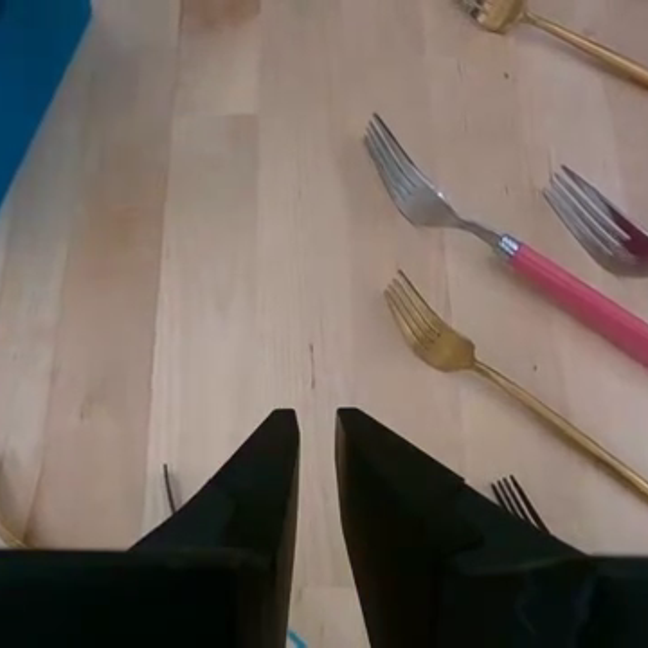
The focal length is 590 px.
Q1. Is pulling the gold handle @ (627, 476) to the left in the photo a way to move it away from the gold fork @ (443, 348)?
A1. no

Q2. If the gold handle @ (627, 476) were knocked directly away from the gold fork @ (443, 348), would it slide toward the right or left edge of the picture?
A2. right

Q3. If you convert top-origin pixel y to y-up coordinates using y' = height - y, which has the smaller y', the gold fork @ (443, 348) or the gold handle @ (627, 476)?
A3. the gold handle

